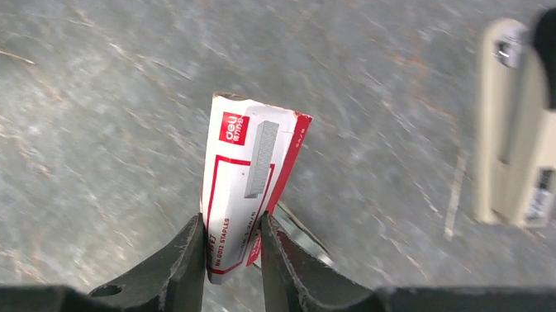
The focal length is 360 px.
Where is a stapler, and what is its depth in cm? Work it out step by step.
Position in the image: (531, 60)
Edges: (530, 226), (534, 28)
Span in pixels = sqrt((534 - 530)^2 + (226 - 28)^2) = 198 px
Physical span ≈ 13.4 cm
Depth = focal length * physical span / span in pixels = 360 * 13.4 / 198 = 24.4 cm
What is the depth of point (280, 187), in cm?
14.5
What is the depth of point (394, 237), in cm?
26.9
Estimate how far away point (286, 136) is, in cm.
13.9
